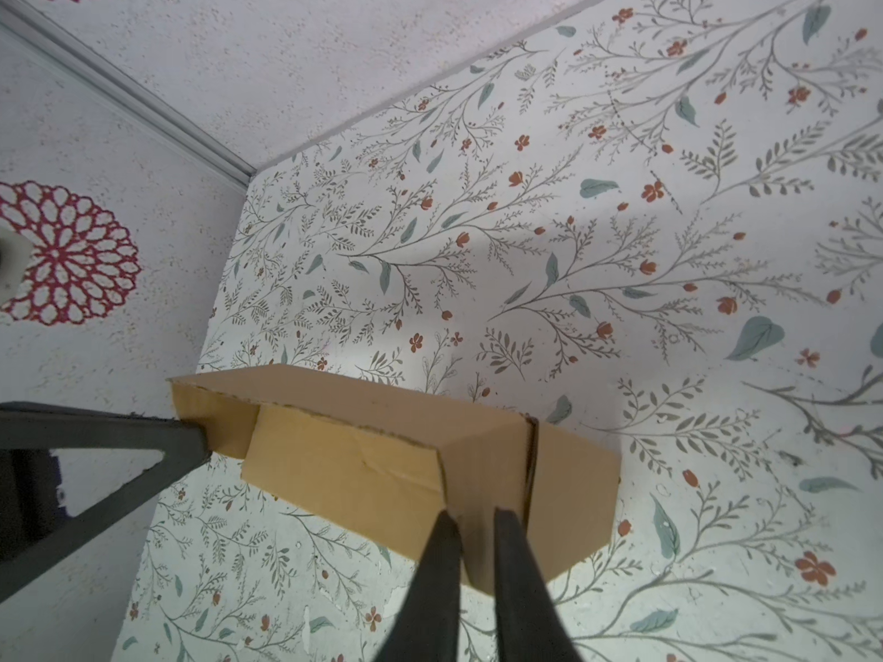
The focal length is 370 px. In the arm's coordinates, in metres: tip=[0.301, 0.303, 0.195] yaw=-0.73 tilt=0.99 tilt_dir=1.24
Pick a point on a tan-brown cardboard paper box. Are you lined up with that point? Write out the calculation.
Tan-brown cardboard paper box: pixel (480, 469)
Spot straight below the gripper: (544, 525)
Gap right in the picture ≈ 0.002 m
Gap up in the picture ≈ 0.015 m
Picture right, in the arm's axes = (cos(yaw), sin(yaw)) = (cos(-0.73), sin(-0.73)) = (0.745, -0.667)
Picture up, in the arm's axes = (-sin(yaw), cos(yaw)) = (0.667, 0.745)
Move = gap right × picture right + gap up × picture up = 0.002 × (0.745, -0.667) + 0.015 × (0.667, 0.745) = (0.011, 0.010) m
Goal = tip + move = (0.301, 0.303) + (0.011, 0.010) = (0.312, 0.313) m
Length of the move = √(0.011² + 0.010²) = 0.015 m
Lined up (within 0.02 m)? 0.015 < 0.02, so yes
